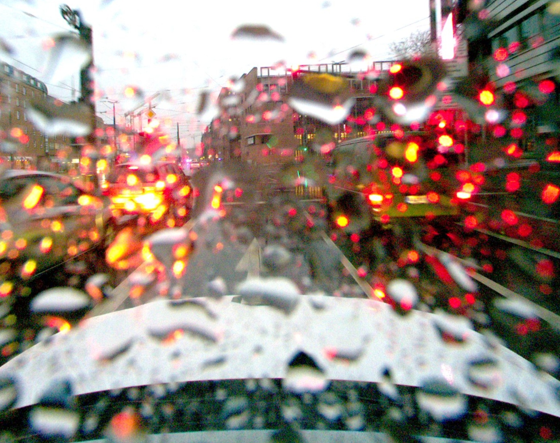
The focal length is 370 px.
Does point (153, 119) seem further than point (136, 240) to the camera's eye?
Yes

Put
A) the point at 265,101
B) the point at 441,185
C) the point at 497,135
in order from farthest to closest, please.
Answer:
1. the point at 265,101
2. the point at 497,135
3. the point at 441,185

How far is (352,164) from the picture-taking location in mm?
6559

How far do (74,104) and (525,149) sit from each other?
21247 mm

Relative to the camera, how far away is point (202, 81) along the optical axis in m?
18.1

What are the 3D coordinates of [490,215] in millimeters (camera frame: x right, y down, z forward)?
(11368, -475, 20877)

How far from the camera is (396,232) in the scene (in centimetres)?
633

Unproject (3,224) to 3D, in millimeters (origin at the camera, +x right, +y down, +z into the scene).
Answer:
(-2706, 31, 3468)

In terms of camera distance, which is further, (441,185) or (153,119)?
(153,119)

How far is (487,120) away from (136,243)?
1975cm

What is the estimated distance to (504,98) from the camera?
19.6 m

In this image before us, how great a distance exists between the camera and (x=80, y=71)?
10392 millimetres

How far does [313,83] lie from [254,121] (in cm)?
1470

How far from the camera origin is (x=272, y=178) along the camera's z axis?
247 ft

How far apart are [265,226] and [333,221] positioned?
6.58ft

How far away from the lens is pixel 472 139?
20.7 meters

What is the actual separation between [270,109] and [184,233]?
68.9 m

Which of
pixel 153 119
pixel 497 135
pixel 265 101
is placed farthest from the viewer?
pixel 265 101

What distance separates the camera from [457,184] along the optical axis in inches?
246

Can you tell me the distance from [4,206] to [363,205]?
5.07 metres

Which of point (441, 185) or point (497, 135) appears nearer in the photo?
point (441, 185)

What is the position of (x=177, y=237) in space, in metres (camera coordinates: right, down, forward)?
(-2.01, 0.29, 7.19)

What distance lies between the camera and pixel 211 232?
7.83 metres
